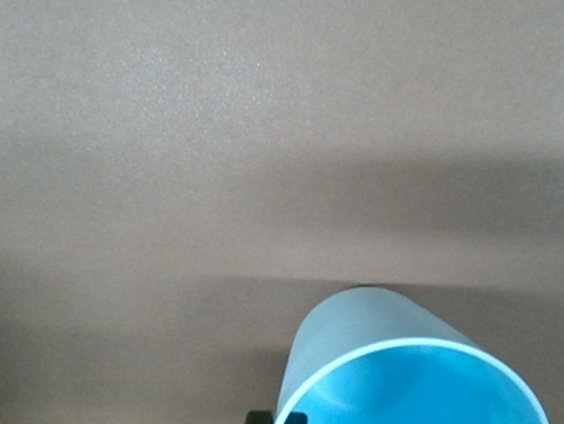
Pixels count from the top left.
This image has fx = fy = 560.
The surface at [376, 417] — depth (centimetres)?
21.0 centimetres
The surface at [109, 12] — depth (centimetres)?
21.6 centimetres
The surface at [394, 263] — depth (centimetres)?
21.5 centimetres
